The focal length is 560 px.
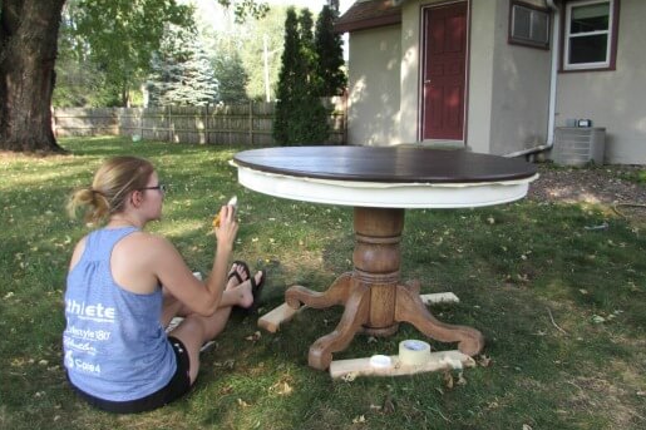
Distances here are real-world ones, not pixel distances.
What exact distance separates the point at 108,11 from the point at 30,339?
14.9m

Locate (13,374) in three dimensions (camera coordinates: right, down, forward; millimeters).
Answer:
(-1427, 733, 2617)

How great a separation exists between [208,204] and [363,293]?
3.69 m

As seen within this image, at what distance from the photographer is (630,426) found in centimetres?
218

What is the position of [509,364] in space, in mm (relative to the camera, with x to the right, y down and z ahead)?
(887, 708, 2669)

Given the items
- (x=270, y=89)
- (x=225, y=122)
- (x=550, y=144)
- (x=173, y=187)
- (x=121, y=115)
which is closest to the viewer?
(x=173, y=187)

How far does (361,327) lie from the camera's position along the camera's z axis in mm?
2919

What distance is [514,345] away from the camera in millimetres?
2878

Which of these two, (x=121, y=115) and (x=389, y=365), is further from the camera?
(x=121, y=115)

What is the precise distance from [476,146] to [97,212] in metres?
7.68

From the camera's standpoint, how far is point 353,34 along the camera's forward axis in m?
12.4

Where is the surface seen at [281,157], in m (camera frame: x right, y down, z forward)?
(-0.21, -0.29, 2.79)

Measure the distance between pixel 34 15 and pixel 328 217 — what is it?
27.1ft

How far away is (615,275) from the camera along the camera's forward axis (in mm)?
3960

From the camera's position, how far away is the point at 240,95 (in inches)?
1705

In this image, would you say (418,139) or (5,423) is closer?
(5,423)

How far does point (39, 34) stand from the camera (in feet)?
34.9

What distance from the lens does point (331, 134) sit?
1310 centimetres

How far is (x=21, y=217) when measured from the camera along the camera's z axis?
5690 mm

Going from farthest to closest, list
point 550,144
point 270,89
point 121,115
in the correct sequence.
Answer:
point 270,89, point 121,115, point 550,144

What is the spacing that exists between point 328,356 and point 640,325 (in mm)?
1832

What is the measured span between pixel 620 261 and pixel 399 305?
236 cm
